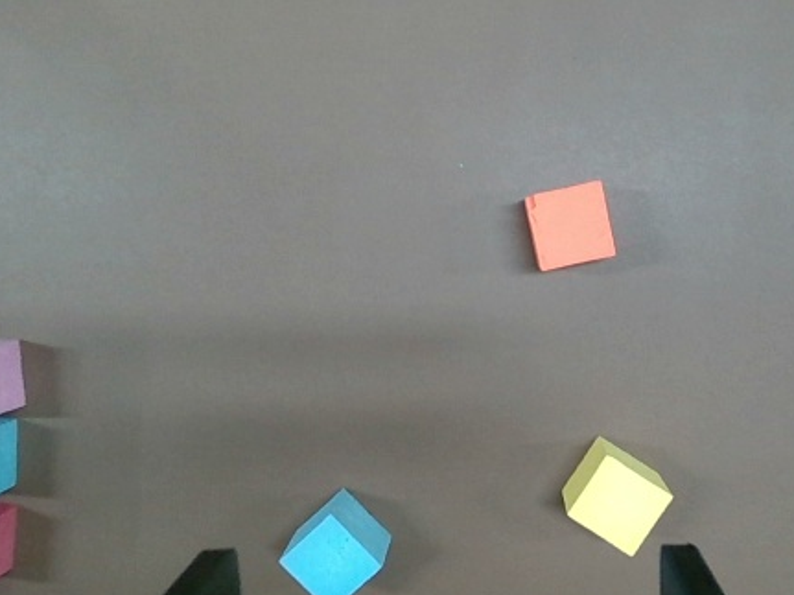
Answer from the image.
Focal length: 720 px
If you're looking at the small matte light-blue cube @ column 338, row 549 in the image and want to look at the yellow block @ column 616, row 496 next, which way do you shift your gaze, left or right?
Right.

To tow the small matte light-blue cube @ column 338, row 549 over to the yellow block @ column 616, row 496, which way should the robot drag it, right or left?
Right.

